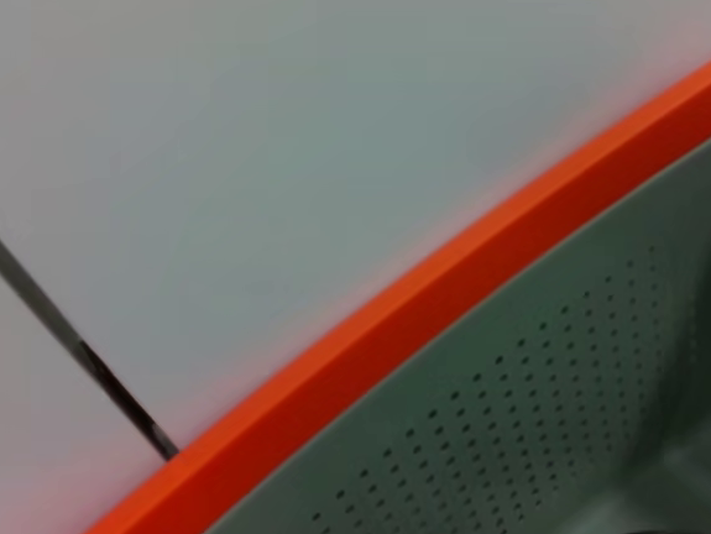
> Find the difference in distance from the camera, the spot at 564,135 versus the spot at 9,346. (Unit: millimeters) Just the number.
67
